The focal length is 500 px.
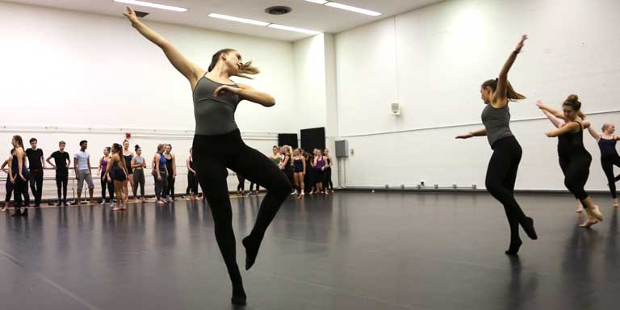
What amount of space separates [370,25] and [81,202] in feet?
34.7

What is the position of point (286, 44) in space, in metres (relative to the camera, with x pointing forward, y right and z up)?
(19.00, -0.91, 4.22)

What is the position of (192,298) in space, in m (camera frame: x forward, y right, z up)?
(3.03, -0.72, -0.87)

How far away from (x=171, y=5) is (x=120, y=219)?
7975mm

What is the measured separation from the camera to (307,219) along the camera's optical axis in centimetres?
761

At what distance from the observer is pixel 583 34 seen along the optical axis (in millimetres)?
11812

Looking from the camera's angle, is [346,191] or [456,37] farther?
[346,191]

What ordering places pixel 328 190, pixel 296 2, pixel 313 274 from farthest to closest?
pixel 328 190, pixel 296 2, pixel 313 274

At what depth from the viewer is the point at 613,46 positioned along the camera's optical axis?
11.4 metres

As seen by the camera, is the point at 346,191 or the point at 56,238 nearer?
the point at 56,238

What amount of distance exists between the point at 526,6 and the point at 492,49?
4.42ft

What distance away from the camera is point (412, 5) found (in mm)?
14953

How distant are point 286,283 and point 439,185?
478 inches

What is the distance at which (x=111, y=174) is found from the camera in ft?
36.0

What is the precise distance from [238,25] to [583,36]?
33.5 ft

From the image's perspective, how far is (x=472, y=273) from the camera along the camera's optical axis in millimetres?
3471

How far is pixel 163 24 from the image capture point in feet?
53.0

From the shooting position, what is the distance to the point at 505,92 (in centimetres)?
418

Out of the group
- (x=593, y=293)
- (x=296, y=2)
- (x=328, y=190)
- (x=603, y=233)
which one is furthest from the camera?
(x=328, y=190)

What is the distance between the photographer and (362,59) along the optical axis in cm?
1700

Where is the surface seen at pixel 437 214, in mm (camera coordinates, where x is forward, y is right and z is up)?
(7859, 2014, -940)

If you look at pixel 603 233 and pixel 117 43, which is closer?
pixel 603 233

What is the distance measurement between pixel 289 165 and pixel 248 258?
1222cm
